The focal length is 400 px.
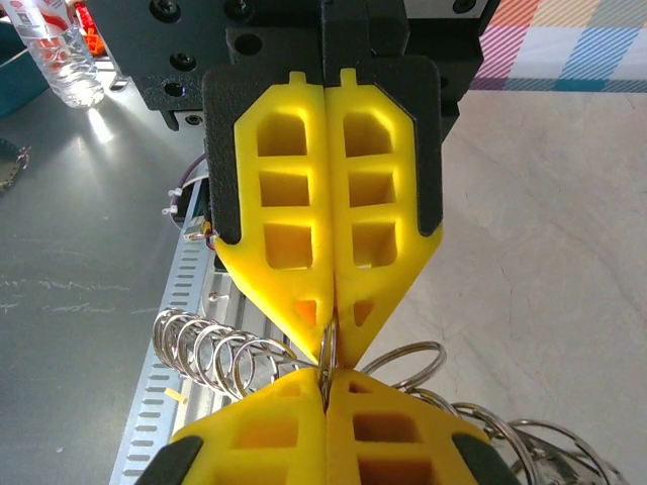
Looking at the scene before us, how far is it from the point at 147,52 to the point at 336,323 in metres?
0.080

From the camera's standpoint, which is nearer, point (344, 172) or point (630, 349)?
point (344, 172)

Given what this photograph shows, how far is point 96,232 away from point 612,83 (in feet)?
2.777

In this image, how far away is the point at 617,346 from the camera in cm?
38.5

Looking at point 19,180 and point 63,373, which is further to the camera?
point 19,180

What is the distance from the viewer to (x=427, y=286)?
1.392ft

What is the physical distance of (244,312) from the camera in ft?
1.325

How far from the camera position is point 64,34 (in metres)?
0.523

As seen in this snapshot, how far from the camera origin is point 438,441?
0.202 feet

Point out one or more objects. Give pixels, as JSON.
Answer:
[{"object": "keyring", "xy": [217, 354]}]

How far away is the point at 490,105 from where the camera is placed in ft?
2.014

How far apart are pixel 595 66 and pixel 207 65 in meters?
0.792

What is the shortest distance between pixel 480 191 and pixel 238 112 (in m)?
0.480

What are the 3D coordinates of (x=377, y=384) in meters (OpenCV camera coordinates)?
(0.012, 0.029, 0.081)

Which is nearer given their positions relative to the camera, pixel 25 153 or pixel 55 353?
pixel 55 353

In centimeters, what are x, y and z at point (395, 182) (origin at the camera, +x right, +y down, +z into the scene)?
(1.7, -1.3, 8.6)

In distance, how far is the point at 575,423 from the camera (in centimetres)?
34.3

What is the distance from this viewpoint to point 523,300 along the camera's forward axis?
1.357ft
